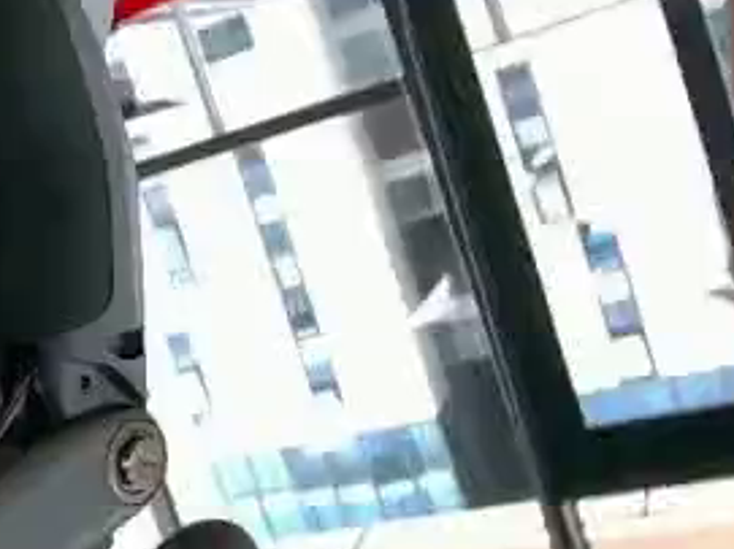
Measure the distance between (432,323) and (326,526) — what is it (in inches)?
31.23

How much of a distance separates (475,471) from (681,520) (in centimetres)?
58.7

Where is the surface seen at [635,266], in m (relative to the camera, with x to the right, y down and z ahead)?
(0.705, -0.024, 3.515)

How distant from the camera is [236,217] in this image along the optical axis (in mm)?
3938

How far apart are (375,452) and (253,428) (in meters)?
0.411

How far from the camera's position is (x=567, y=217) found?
3527 millimetres

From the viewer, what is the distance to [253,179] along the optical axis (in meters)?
3.909

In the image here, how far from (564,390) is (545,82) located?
88.1cm

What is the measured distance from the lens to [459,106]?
3.535 metres

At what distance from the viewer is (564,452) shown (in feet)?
11.891

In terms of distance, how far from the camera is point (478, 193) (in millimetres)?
3571

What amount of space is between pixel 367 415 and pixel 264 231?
0.686m

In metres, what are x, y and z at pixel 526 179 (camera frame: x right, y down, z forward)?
(0.426, -0.269, 3.531)

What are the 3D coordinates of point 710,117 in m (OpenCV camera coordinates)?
(0.868, -0.415, 3.393)

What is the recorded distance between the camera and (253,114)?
3.910 meters

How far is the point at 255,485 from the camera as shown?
4.067 m

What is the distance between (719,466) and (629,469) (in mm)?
223

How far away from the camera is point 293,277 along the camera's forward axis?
154.56 inches
